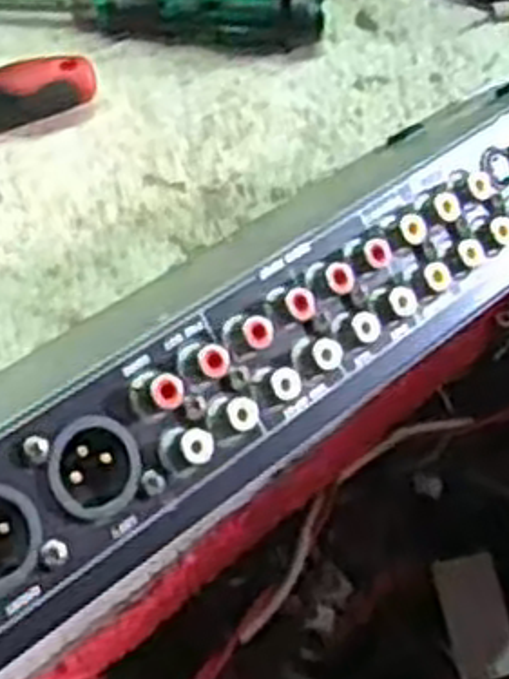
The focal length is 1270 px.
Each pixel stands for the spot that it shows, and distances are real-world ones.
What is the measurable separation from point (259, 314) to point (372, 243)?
0.116 ft

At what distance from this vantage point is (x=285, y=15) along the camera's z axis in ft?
1.716

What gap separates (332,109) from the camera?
1.725 feet

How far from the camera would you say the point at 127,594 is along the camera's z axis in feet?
1.349

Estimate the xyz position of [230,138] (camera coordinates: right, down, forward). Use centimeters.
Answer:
(-1.0, -8.2, 51.3)

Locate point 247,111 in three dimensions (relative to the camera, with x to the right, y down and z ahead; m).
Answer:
(-0.003, -0.095, 0.521)

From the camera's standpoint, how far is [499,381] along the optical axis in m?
0.824

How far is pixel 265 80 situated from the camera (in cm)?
53.1

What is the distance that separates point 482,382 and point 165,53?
1.223 ft

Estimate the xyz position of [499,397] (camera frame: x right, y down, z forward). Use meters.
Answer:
(0.156, 0.036, 0.825)

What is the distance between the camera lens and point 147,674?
0.751 m

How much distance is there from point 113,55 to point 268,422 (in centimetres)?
28.4

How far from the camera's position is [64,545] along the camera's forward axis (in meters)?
0.264

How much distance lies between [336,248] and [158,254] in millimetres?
177

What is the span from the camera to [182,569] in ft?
1.395

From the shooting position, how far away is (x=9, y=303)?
464 mm
